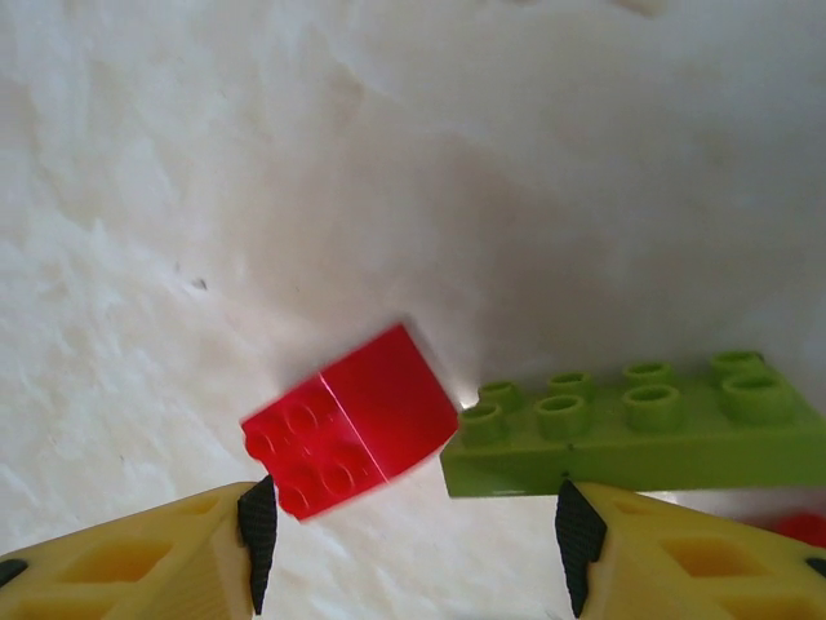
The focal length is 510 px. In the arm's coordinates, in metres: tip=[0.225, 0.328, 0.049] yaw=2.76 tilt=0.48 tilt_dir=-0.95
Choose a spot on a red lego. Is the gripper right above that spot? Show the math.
Red lego: pixel (374, 413)
Going straight down, the gripper lands at: (439, 477)
Error right in the picture ≈ -0.021 m
Error up in the picture ≈ 0.006 m
Picture right, in the arm's axes = (cos(yaw), sin(yaw)) = (cos(2.76), sin(2.76)) = (-0.928, 0.372)
Picture up, in the arm's axes = (-sin(yaw), cos(yaw)) = (-0.372, -0.928)
Move = error right · picture right + error up · picture up = -0.021 · (-0.928, 0.372) + 0.006 · (-0.372, -0.928) = (0.017, -0.013) m
Goal = tip + move = (0.225, 0.328) + (0.017, -0.013) = (0.242, 0.315) m
Distance to move = √(0.017² + (-0.013)²) = 0.021 m
Lined up (within 0.02 m)? 0.021 ≥ 0.02, so no
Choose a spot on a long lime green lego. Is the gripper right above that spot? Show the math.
Long lime green lego: pixel (729, 425)
Going straight down, the gripper lands at: (439, 477)
Error right in the picture ≈ 0.050 m
Error up in the picture ≈ 0.017 m
Picture right, in the arm's axes = (cos(yaw), sin(yaw)) = (cos(2.76), sin(2.76)) = (-0.928, 0.372)
Picture up, in the arm's axes = (-sin(yaw), cos(yaw)) = (-0.372, -0.928)
Move = error right · picture right + error up · picture up = 0.050 · (-0.928, 0.372) + 0.017 · (-0.372, -0.928) = (-0.053, 0.003) m
Goal = tip + move = (0.225, 0.328) + (-0.053, 0.003) = (0.172, 0.331) m
Distance to move = √((-0.053)² + 0.003²) = 0.053 m
Lined up (within 0.02 m)? 0.053 ≥ 0.02, so no
